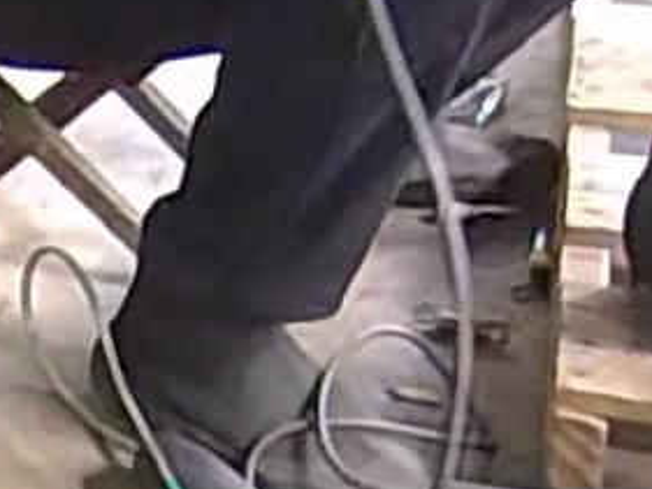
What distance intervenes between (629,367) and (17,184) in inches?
21.23

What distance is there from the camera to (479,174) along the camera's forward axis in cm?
157.3

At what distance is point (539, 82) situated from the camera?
181.0 cm

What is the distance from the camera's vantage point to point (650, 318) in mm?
1187

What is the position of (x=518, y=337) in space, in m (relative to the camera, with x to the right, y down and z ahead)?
(0.156, 0.077, 1.416)

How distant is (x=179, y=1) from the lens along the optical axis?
3.675 ft

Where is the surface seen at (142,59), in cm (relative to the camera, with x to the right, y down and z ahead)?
(-12.8, -13.0, 116.9)

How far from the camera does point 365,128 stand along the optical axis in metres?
1.02

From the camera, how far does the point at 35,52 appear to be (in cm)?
120.4

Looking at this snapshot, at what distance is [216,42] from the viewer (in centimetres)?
113.8

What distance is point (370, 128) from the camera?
40.15 inches

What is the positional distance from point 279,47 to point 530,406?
1.062ft

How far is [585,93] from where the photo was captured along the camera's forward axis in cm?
155.0

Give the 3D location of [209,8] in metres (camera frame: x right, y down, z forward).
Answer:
(-0.077, -0.158, 1.119)
